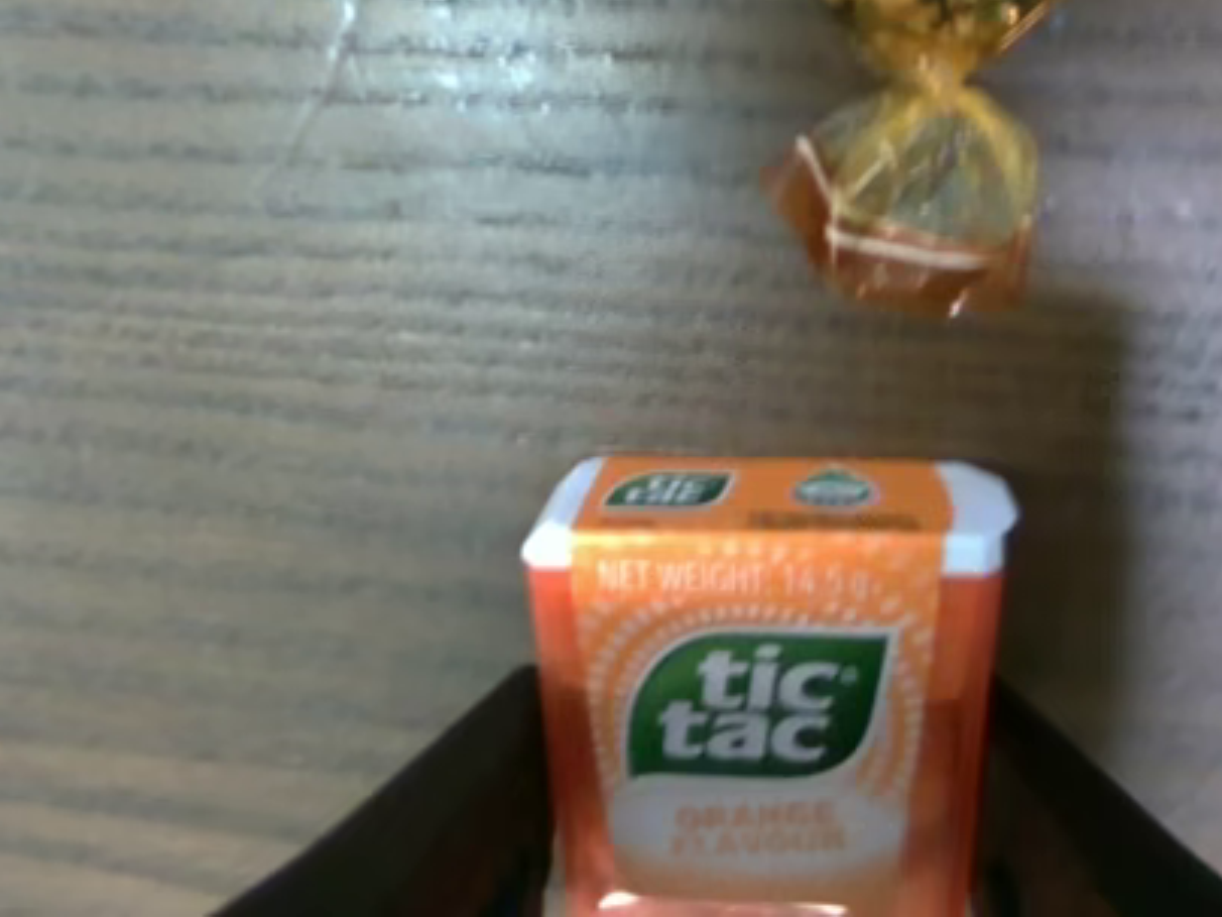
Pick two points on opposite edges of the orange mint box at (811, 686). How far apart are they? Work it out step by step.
True size ≈ 3.5 cm
Edges: (545, 686), (987, 686)
Size in the image = 987 - 545 = 442 px
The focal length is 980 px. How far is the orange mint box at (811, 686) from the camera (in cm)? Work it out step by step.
Depth = focal length · true size / size in the image = 980 · 3.5 / 442 = 7.8 cm
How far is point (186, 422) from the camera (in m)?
0.091
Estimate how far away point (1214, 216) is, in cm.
7.9
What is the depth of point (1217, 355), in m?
0.083
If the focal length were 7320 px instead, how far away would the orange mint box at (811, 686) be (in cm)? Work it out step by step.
Depth = focal length · true size / size in the image = 7320 · 3.5 / 442 = 58.0 cm
